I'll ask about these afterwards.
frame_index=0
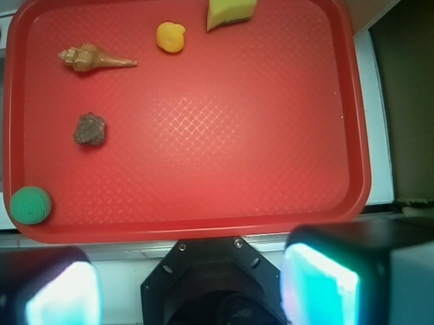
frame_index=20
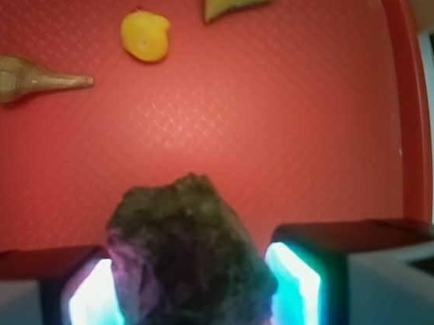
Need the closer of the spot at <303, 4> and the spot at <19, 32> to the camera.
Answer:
the spot at <19, 32>
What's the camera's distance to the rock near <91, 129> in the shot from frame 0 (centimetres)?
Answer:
26.1 cm
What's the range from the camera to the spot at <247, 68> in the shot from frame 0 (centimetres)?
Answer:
31.1 cm
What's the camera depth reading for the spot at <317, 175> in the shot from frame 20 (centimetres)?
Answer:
20.7 cm
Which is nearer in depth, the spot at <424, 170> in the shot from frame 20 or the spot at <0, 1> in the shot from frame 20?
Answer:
the spot at <0, 1> in the shot from frame 20
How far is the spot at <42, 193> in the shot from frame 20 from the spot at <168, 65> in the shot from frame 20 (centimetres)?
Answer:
13.3 cm
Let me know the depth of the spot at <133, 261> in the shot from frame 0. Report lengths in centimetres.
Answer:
27.3 cm
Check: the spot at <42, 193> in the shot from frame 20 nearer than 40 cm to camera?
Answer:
yes
